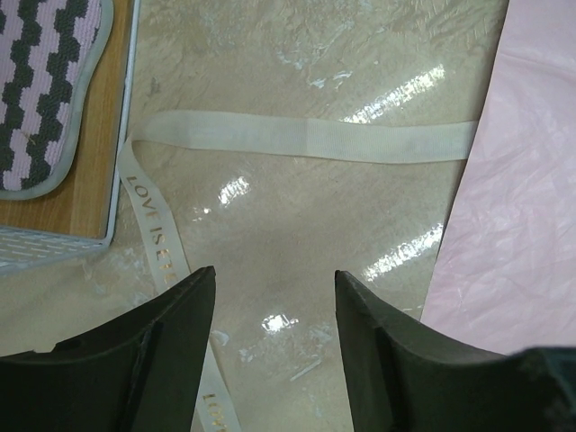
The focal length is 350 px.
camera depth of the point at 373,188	24 cm
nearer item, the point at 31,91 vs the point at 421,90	the point at 31,91
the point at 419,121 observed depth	24 cm
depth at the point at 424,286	24 cm
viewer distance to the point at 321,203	24 cm
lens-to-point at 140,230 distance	24 cm
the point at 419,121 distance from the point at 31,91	24 cm
